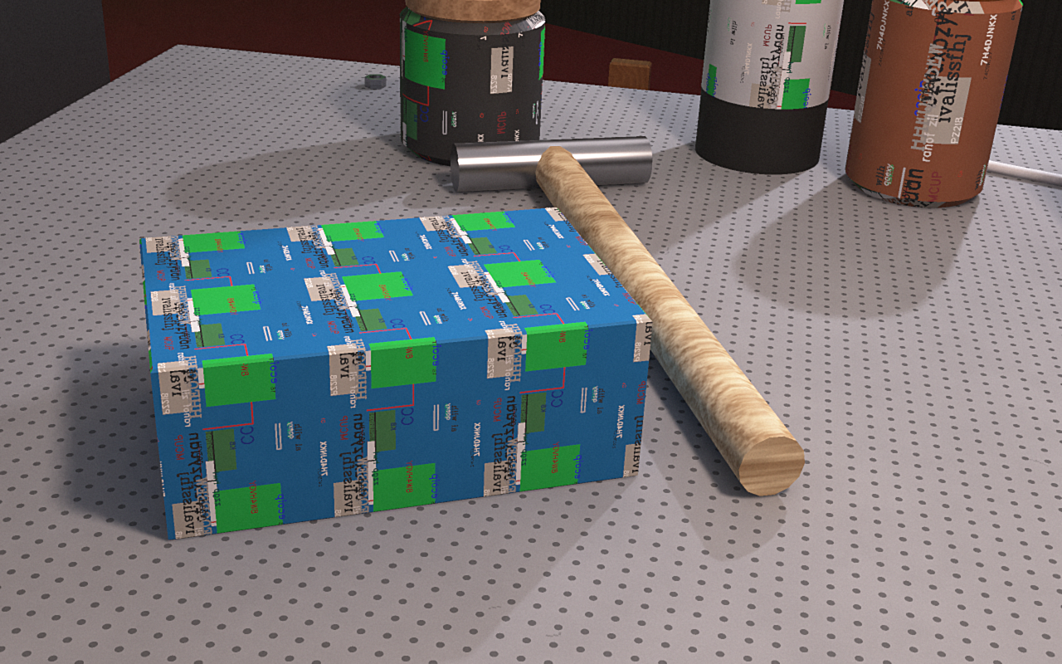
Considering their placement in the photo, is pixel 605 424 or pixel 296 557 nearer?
pixel 296 557

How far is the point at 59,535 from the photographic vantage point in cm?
41.9

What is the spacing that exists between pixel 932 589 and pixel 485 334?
166 mm

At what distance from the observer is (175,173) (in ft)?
2.351

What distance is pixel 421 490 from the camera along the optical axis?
0.439 metres

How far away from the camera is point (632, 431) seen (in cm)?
45.4

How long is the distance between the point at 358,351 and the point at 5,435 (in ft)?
0.511

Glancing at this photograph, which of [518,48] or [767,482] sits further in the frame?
[518,48]

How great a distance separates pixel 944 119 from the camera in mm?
689

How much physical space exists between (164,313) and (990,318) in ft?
1.232

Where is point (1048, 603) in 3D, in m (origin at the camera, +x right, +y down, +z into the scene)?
(0.165, 0.087, 0.409)

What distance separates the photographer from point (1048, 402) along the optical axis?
0.526 metres

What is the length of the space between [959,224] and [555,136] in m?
0.250

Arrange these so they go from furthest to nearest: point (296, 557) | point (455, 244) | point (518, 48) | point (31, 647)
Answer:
point (518, 48), point (455, 244), point (296, 557), point (31, 647)

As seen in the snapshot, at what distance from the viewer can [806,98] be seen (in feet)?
2.425

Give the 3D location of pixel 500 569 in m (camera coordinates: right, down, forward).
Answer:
(-0.010, 0.077, 0.413)

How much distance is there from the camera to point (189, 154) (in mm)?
745
